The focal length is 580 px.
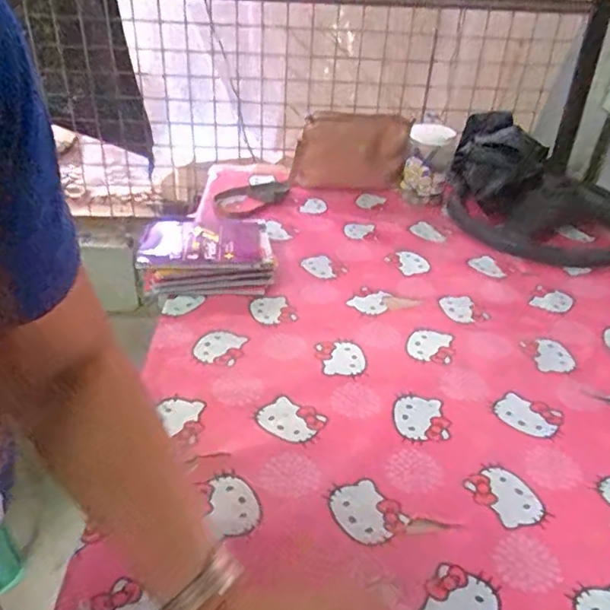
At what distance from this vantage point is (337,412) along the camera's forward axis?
75.5 centimetres

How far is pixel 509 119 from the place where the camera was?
1.284 meters

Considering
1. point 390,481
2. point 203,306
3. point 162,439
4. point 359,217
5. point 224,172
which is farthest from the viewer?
point 224,172

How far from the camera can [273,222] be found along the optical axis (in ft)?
3.734

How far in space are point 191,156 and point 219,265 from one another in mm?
515

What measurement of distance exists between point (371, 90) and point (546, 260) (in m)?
0.538

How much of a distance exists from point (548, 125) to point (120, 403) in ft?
3.941

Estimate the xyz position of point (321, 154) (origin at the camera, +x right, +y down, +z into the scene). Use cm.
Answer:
(3.7, -34.3, 131.3)

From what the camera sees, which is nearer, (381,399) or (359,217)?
(381,399)

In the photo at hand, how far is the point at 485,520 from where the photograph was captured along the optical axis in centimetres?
63.2

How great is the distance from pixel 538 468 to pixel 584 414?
0.132 m

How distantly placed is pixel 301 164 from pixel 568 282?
0.627 metres

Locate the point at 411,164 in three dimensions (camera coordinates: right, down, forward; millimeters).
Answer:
(234, -307, 1257)

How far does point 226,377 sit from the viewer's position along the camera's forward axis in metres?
0.797

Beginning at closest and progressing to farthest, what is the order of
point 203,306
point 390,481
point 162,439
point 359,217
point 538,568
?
point 162,439 < point 538,568 < point 390,481 < point 203,306 < point 359,217

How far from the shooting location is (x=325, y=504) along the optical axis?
642 millimetres

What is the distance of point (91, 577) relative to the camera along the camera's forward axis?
56.6 cm

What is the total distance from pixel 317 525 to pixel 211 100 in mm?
1024

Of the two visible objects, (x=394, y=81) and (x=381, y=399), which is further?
(x=394, y=81)

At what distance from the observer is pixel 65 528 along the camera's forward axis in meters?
1.286

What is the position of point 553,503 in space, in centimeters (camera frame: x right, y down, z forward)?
(28.1, 22.5, 65.2)

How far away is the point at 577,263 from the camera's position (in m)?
1.134

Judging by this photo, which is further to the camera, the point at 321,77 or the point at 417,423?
the point at 321,77
